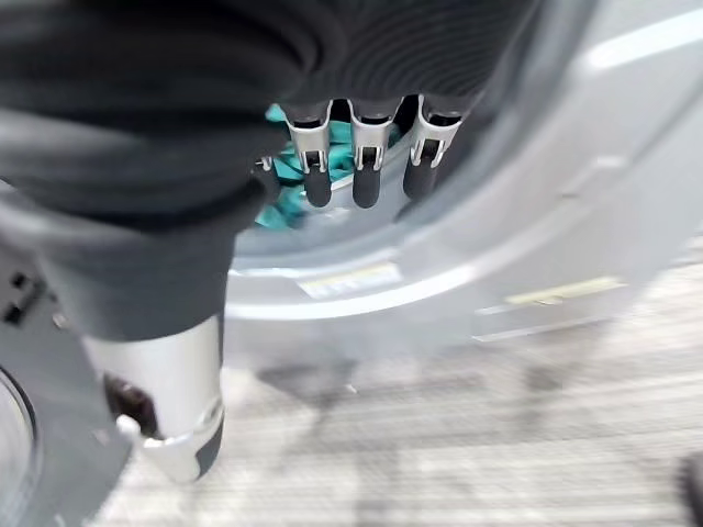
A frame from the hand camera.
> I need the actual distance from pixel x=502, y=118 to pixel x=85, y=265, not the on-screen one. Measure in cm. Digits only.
21.1
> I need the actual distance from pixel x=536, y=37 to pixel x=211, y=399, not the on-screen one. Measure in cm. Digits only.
21.0
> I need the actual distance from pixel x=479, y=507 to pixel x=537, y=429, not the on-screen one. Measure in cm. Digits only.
10.0
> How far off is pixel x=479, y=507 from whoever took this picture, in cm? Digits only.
35.0
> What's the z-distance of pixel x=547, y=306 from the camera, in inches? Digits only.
14.5
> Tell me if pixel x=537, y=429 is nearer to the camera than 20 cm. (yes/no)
No
